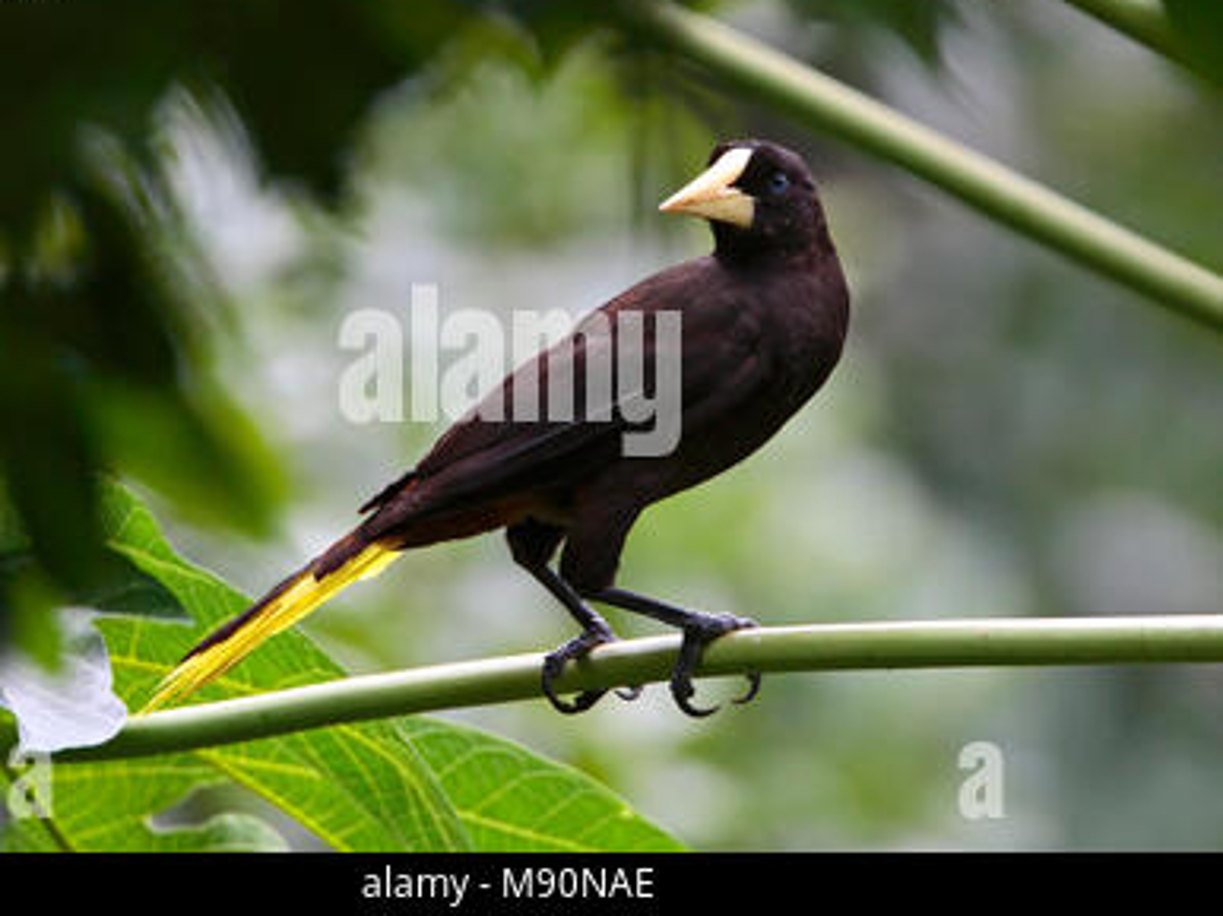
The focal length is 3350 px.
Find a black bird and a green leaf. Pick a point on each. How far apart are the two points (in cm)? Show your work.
Black bird: pixel (581, 451), depth ~ 143.7 cm
Green leaf: pixel (362, 755), depth ~ 145.5 cm
Offset across the image ~ 16.3 cm
Depth offset = 145.5 - 143.7 = 1.8 cm
Distance = sqrt(offset across the image**2 + depth offset**2) = sqrt(16.3**2 + 1.8**2) = 16.4 cm
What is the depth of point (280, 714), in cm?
124.4
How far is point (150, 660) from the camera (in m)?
1.490
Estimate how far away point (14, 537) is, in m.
0.899
